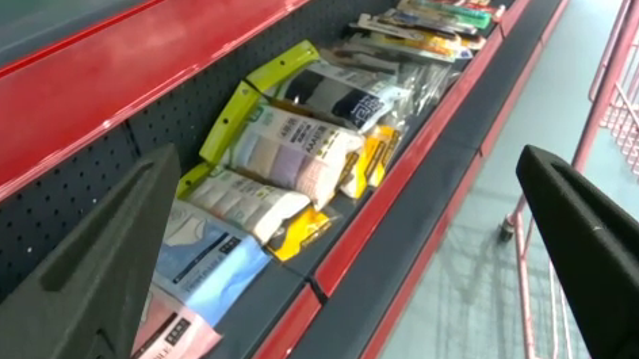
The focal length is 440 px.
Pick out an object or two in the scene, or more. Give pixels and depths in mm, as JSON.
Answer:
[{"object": "shelf", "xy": [428, 184], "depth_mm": 1186}]

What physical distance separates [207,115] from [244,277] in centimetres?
31.6

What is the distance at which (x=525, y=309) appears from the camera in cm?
97.5

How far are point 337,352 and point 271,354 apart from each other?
15.72 inches

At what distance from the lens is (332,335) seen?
914 millimetres

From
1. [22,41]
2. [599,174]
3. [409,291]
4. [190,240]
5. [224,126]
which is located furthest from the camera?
[599,174]

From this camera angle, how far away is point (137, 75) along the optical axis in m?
0.202

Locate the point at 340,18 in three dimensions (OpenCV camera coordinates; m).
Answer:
(0.045, -0.359, 1.000)

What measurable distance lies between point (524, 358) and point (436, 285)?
0.249 m

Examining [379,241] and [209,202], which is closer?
[209,202]

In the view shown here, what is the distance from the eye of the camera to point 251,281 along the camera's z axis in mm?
570

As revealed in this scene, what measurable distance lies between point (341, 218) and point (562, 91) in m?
1.455

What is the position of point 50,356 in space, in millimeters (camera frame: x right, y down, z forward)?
(-43, 28, 70)

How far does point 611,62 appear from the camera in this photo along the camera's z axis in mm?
679

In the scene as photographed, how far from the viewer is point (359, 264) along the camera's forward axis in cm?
102.1

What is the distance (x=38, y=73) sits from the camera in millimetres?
171

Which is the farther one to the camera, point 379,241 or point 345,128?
point 379,241

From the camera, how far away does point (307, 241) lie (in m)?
0.621
